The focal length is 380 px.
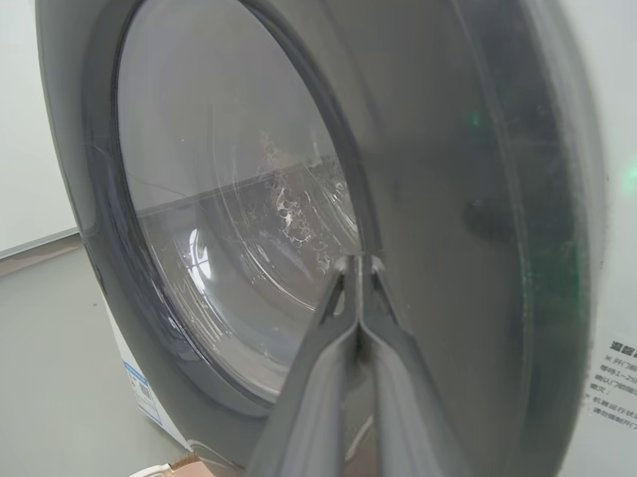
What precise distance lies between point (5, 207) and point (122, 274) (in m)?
0.692

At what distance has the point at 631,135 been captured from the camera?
0.406 feet

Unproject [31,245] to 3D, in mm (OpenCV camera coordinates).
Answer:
(-670, 17, 914)

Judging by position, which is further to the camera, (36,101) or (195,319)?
(36,101)

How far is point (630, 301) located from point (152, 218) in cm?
33.9

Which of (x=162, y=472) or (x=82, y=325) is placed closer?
(x=162, y=472)

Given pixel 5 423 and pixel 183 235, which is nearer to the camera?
pixel 183 235

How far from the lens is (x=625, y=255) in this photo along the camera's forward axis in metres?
0.140

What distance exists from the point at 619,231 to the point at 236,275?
0.286 m

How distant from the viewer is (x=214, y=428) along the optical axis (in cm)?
31.3

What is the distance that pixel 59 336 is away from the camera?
2.506 feet

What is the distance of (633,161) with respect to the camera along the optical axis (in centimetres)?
12.6

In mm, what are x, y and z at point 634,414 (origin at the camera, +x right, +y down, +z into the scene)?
(135, 76, 151)

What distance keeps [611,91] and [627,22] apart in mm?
22

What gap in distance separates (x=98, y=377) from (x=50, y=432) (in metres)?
0.112

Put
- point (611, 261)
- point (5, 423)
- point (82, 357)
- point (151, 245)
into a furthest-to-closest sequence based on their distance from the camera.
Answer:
point (82, 357), point (5, 423), point (151, 245), point (611, 261)

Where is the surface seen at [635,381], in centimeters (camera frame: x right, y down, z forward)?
(13.1, 5.9, 14.7)

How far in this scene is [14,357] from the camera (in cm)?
71.0

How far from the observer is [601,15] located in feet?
0.378

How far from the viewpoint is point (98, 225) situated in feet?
1.141

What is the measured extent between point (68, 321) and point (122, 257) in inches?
22.73

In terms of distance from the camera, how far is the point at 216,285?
35.1cm

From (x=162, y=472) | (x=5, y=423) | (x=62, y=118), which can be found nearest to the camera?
(x=62, y=118)
